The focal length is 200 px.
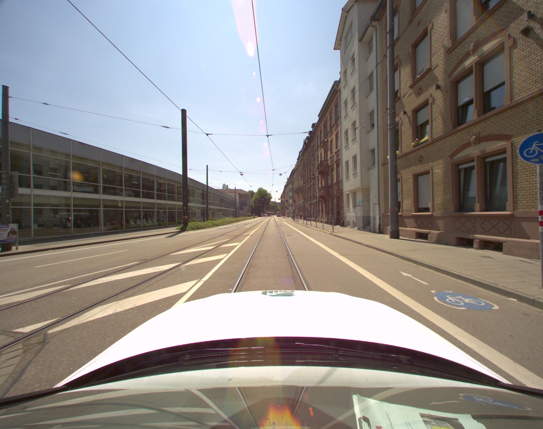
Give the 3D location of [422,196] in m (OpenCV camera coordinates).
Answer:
(7.38, -0.82, 10.22)

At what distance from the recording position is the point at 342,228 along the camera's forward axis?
19.9m

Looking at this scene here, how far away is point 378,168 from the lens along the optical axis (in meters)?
13.8

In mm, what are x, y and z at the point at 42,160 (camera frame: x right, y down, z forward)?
(-17433, -3870, 15174)

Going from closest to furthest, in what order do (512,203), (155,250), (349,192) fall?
(512,203) < (155,250) < (349,192)

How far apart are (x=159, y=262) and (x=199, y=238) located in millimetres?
6605

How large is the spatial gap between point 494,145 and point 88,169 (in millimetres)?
26322

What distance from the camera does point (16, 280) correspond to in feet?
16.7

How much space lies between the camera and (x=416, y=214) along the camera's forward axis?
10203 millimetres

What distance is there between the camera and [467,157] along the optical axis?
7583mm

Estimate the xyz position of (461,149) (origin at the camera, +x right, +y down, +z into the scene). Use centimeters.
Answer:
(720, -241, 784)

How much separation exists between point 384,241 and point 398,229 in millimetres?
2656

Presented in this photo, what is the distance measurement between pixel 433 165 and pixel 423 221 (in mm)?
2664

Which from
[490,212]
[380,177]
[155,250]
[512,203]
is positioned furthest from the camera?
[380,177]

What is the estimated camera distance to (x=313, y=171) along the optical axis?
120 feet

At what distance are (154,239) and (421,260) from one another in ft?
48.7

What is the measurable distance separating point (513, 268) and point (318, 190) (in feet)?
79.4

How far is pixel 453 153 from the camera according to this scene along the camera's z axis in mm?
8258

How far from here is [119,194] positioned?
19.5 m

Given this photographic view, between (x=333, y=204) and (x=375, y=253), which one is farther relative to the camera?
(x=333, y=204)

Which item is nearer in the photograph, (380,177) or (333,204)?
(380,177)

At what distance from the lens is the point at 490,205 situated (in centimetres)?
715

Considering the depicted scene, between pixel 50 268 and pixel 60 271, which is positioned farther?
pixel 50 268
